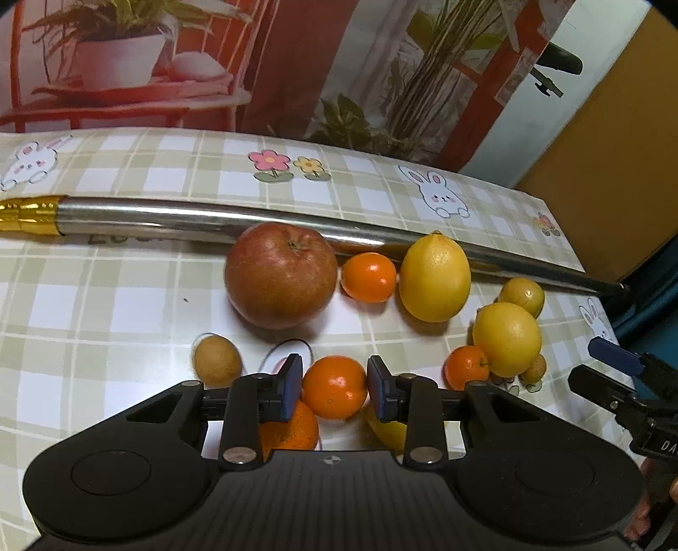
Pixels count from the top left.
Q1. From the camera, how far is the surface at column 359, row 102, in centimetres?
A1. It's 45.2 centimetres away.

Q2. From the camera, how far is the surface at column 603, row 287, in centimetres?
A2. It's 36.6 centimetres away.

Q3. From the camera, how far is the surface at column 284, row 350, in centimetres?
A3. It's 17.9 centimetres away.

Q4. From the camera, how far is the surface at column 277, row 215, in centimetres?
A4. It's 19.8 centimetres away.

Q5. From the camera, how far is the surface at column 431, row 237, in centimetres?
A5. It's 20.1 centimetres away.

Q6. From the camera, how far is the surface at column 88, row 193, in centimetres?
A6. It's 18.4 centimetres away.

